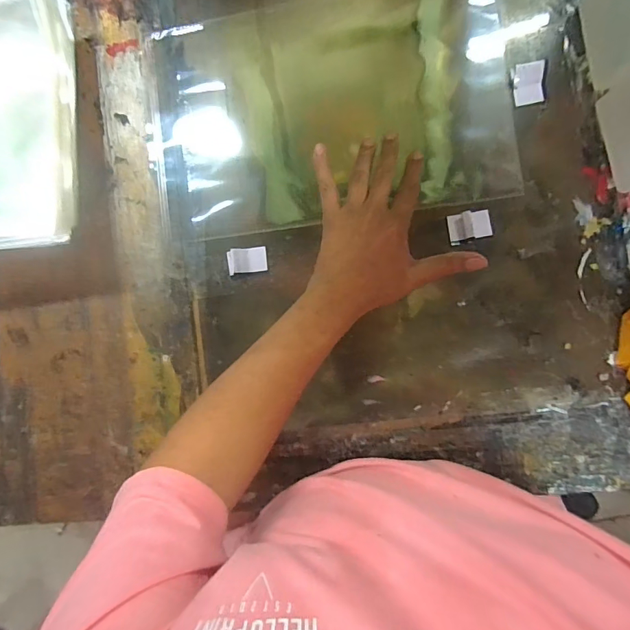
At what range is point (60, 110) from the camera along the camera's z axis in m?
0.394

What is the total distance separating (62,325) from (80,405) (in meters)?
0.094

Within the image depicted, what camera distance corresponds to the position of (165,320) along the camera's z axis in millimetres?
443

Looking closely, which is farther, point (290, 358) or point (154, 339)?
point (154, 339)

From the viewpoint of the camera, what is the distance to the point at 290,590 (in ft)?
0.763

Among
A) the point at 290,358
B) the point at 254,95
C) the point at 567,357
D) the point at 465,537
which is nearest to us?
the point at 465,537

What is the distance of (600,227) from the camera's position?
41.7cm

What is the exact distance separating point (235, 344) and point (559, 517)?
12.16 inches

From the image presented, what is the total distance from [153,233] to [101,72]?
206 mm

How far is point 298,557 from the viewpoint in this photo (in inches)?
10.02

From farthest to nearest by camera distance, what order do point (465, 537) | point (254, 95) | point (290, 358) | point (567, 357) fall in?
point (254, 95)
point (567, 357)
point (290, 358)
point (465, 537)

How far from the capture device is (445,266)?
15.62 inches

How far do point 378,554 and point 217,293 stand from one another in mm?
287

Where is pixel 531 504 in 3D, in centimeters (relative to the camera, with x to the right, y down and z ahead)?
(14.4, 12.7, 29.4)

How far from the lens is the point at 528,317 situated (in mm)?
426

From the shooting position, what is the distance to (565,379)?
42.2 cm

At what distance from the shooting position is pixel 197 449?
0.326 meters

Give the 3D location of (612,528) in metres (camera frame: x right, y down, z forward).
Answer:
(0.821, 0.592, 1.239)

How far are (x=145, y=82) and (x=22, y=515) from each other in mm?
522

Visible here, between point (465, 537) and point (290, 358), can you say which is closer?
point (465, 537)

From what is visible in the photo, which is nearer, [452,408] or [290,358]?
[290,358]

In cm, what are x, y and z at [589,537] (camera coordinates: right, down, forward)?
(15.4, 12.6, 25.1)

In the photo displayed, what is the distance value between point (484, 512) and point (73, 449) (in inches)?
16.72
